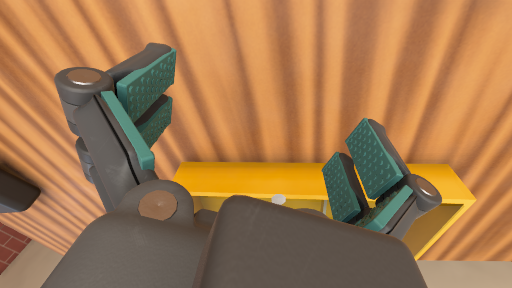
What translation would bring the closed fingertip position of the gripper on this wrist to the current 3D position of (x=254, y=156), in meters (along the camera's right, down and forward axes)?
(-0.006, 0.035, 0.193)

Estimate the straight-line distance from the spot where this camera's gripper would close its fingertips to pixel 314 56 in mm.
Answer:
131

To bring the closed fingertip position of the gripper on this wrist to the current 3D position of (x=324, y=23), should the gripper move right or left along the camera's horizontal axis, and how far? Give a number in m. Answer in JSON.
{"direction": "right", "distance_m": 0.062}

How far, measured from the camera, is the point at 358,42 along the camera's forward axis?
21.1cm

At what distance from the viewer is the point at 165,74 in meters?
0.11

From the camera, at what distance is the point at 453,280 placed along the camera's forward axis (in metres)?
1.13

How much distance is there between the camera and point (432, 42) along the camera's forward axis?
0.671 feet

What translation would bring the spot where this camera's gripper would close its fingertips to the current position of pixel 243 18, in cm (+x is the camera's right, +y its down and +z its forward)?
(-1.6, -10.7, 7.2)

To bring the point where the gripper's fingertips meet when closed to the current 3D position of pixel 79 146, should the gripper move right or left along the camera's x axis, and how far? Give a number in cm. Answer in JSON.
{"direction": "left", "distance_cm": 7.5}

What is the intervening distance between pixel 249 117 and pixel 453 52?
8.78 inches

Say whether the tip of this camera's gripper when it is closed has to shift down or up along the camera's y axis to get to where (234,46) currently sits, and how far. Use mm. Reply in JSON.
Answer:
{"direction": "up", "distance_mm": 88}

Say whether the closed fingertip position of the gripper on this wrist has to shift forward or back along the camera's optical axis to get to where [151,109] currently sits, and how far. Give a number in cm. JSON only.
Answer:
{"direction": "back", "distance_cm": 2.0}

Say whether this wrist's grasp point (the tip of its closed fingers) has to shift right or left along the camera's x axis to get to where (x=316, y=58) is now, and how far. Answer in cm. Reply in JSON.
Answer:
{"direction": "right", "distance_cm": 6.1}

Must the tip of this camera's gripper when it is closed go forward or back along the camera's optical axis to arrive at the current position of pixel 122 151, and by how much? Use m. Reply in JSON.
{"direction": "back", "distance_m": 0.077}

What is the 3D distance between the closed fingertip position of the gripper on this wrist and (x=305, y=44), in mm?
128

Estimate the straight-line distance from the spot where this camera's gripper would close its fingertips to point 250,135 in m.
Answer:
0.17

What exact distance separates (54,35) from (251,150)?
0.880 feet

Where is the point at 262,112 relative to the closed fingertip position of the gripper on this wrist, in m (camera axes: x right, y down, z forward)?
(0.005, -0.025, 0.140)

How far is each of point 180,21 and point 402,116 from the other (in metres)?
0.28

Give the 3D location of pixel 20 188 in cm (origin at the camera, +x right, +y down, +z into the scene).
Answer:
(-46.2, 8.7, 41.5)
